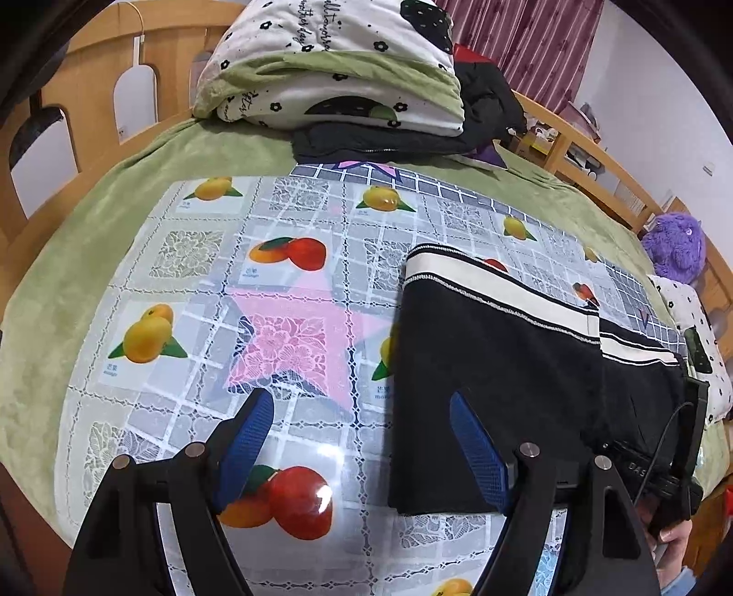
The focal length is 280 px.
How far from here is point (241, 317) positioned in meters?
0.23

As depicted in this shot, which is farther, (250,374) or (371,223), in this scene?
(371,223)

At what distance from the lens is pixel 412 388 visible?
19.6 cm

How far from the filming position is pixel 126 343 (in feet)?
0.62

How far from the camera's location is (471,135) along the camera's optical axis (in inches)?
20.07

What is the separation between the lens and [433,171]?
519 millimetres

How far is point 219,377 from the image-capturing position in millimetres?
197

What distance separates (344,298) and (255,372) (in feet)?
0.36

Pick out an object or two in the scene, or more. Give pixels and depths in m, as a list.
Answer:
- fruit-print tablecloth (193, 256): 0.262 m

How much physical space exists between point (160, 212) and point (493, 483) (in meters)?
0.43

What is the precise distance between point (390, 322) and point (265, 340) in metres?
0.12

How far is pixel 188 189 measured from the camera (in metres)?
0.32

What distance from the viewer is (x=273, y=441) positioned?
0.584 ft

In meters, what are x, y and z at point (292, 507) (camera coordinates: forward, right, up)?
(0.152, -0.046, -0.125)

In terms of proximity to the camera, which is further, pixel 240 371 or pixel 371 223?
pixel 371 223

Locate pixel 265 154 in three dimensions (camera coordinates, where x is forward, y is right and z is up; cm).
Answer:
(43.4, -17.6, 30.0)

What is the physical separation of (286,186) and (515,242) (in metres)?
0.37

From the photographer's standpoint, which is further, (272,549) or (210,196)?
(210,196)
